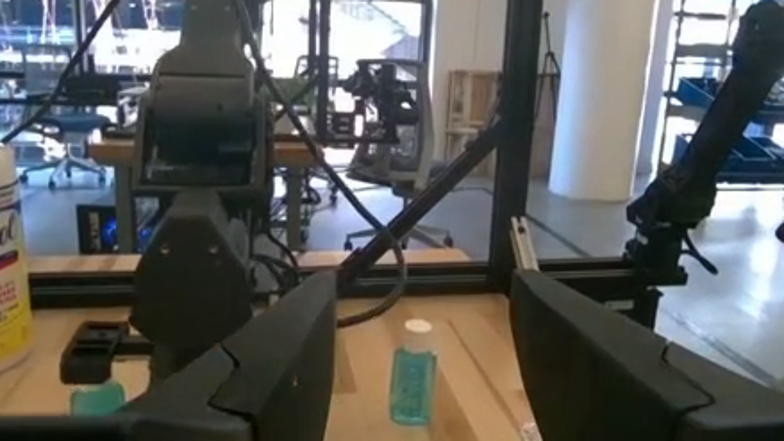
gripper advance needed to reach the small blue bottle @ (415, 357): 30.5 cm.
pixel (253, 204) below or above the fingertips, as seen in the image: Above.
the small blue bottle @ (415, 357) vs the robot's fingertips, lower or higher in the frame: Lower.
